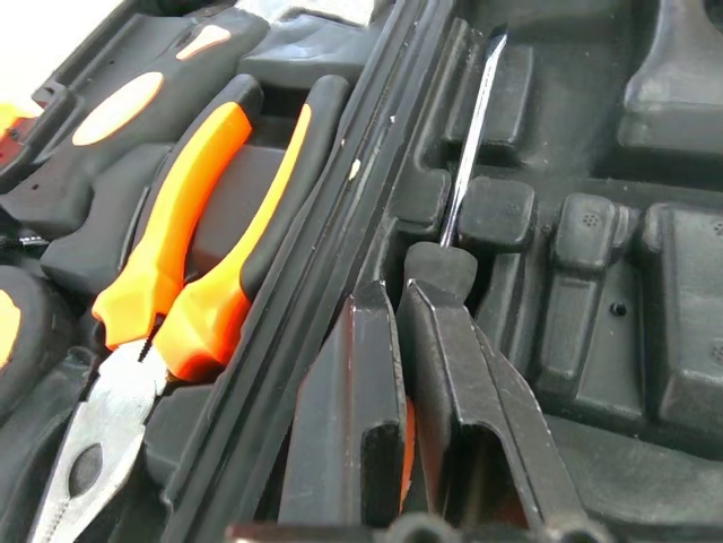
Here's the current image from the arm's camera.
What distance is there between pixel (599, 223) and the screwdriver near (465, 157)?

4.2 cm

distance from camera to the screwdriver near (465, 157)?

13.0 cm

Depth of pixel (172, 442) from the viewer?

9.7 cm

